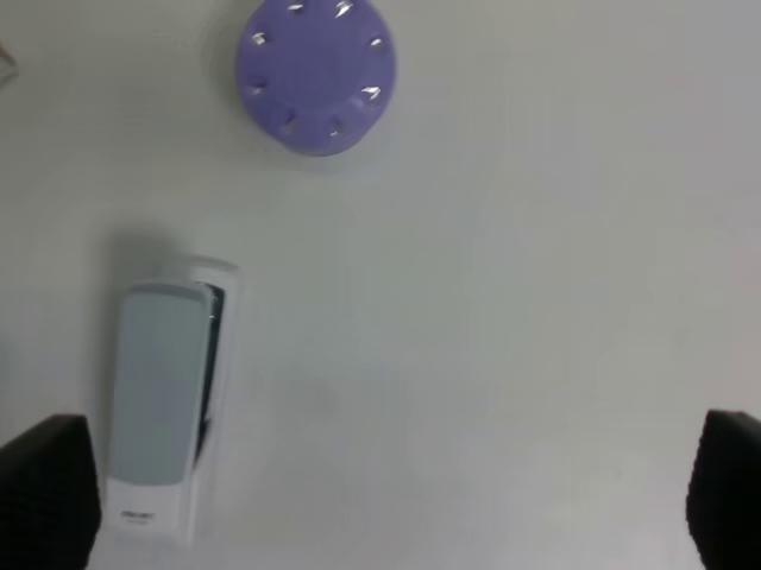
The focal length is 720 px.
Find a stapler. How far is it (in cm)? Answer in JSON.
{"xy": [161, 409], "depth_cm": 32.2}
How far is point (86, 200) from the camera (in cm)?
38.8
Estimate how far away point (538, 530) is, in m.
0.404
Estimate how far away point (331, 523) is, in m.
0.396
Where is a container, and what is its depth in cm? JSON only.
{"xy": [313, 74], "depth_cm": 34.0}
